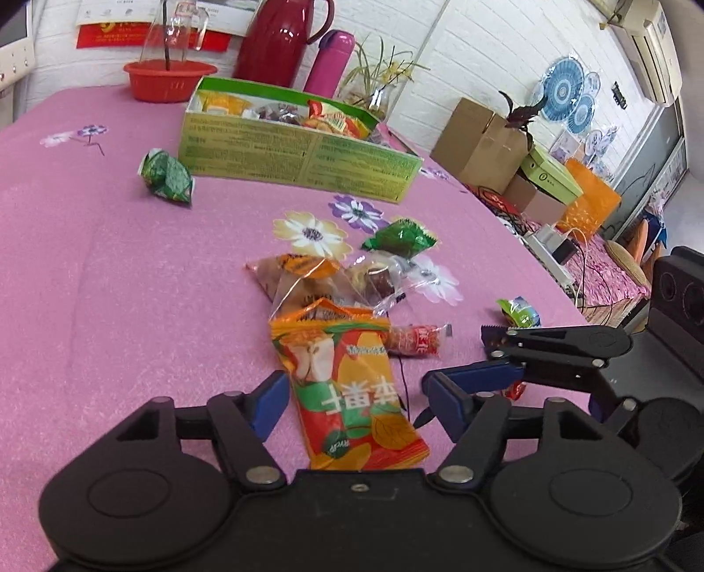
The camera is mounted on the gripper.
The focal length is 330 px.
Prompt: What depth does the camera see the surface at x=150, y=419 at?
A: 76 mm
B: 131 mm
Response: A

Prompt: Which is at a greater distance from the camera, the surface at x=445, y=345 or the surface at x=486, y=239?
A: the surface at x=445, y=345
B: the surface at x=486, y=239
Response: B

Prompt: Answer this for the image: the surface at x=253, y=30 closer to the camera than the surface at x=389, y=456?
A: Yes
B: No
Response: B

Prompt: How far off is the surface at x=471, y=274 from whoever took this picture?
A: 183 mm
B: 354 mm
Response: B

